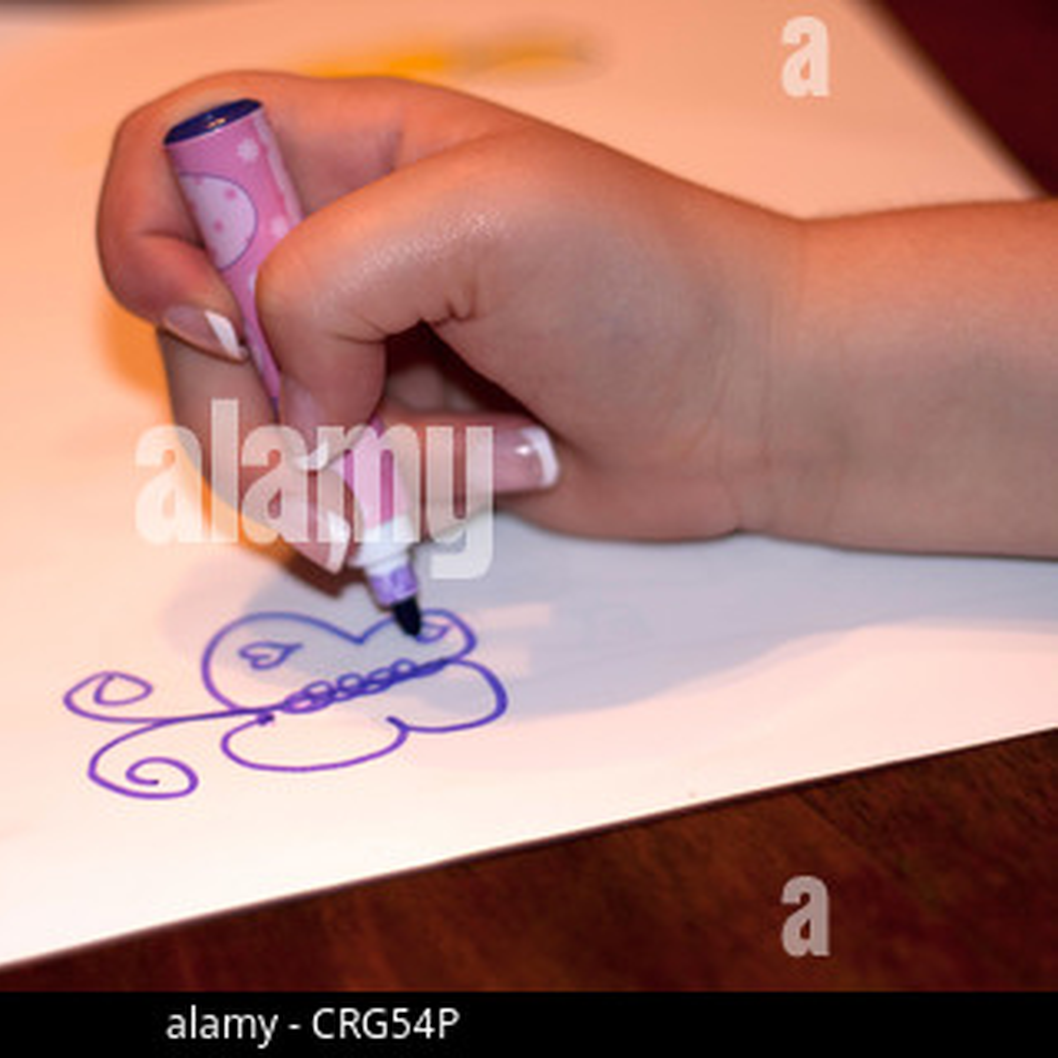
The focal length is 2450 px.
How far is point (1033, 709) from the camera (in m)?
0.445
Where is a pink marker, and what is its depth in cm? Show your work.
Location: (239, 246)
Edges: (200, 114), (418, 629)
Size in pixels = sqrt((418 - 200)^2 + (629 - 114)^2) = 559 px
Physical size: about 10.5 cm
Depth = focal length * physical size / size in pixels = 2450 * 10.5 / 559 = 46.0 cm
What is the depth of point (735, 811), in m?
0.434
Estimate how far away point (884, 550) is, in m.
0.485
